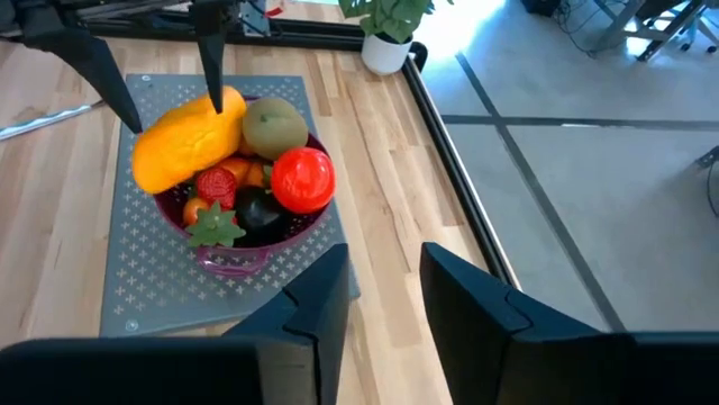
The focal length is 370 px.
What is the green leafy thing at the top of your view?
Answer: A potted plant
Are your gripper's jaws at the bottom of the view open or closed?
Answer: Open
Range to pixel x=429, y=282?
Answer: 9.6 centimetres.
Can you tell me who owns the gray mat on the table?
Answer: I can't tell who owns the mat from this photo.
